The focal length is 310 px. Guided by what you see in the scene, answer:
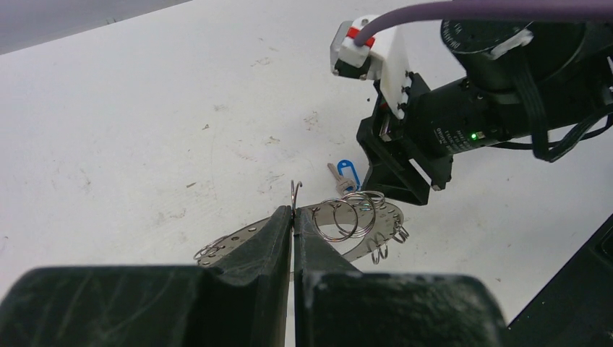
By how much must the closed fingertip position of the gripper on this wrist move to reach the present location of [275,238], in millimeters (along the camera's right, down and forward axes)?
(-4, 3, -48)

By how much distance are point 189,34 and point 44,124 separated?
25.9 centimetres

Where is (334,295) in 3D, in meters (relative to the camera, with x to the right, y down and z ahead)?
(0.003, 0.012, 0.032)

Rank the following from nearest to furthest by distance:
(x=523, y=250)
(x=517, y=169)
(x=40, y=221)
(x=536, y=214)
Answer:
(x=40, y=221), (x=523, y=250), (x=536, y=214), (x=517, y=169)

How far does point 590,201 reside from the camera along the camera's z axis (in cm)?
43.6

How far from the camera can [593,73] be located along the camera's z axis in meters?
0.176

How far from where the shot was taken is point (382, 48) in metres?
0.214

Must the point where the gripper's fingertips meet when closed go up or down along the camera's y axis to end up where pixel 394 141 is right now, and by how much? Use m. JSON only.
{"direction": "up", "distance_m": 0.046}

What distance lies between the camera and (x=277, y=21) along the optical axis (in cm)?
56.8

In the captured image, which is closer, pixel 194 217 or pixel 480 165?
pixel 194 217

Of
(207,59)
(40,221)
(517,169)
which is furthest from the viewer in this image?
(207,59)

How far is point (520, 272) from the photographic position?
37.7cm

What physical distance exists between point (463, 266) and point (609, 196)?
0.872 feet

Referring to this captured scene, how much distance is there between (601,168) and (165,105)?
0.657 meters

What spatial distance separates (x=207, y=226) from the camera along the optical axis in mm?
371

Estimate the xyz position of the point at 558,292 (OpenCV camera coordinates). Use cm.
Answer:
(30.2, 13.7, 36.8)

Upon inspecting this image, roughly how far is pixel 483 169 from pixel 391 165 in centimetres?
25.9

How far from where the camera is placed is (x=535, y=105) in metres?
0.182

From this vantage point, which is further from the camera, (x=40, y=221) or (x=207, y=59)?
(x=207, y=59)

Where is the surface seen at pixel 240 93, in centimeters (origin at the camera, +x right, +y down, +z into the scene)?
(-9.8, -12.8, 47.6)

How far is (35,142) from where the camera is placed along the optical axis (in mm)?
405

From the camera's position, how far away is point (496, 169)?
1.470 ft

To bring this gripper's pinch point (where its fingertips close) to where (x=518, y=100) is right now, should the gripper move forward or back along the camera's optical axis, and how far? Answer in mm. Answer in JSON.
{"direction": "forward", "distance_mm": 38}

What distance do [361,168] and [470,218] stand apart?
0.156 m

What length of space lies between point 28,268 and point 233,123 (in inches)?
11.26

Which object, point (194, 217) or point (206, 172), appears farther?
point (206, 172)

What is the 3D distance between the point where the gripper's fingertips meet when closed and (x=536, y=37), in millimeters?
152
